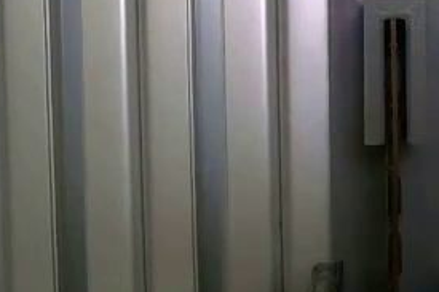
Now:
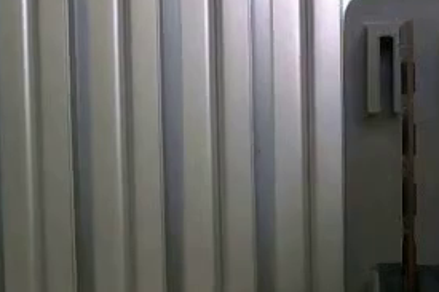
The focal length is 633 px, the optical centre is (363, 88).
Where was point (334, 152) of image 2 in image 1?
[317, 196]
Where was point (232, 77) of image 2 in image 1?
[162, 80]
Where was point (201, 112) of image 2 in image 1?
[116, 133]
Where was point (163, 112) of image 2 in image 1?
[58, 133]
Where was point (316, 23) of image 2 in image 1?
out of view
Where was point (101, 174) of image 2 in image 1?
out of view
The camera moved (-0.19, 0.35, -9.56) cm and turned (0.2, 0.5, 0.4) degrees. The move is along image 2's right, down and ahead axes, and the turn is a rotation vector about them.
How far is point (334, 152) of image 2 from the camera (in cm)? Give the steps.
Match in image 1: (317, 196)
Lens distortion: small
Corrected for the turn = (317, 196) rotated by (-0.2, -0.5, -0.4) degrees = (312, 199)
Disparity in y = 199 - 152 = 47 px
Pixels from centre = 199 - 88 = 111 px
Depth = (focal length * move down - pixels from centre * move ahead) / disparity = (633 * 0.35 - 111 * (-9.56)) / 47 = (221.55 - (-1061.16)) / 47 = 1282.71 / 47 = 27.3 cm
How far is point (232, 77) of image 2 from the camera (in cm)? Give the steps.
Match in image 1: (162, 80)
Lens distortion: small
Corrected for the turn = (162, 80) rotated by (-0.2, -0.5, -0.4) degrees = (156, 84)
Disparity in x = 156 - 232 = -76 px
Pixels from centre = 156 - 363 = -207 px
Depth = (focal length * move right - pixels from centre * move ahead) / disparity = (633 * (-0.19) - (-207) * (-9.56)) / (-76) = (-120.27 - 1978.92) / (-76) = -2099.19 / (-76) = 27.6 cm
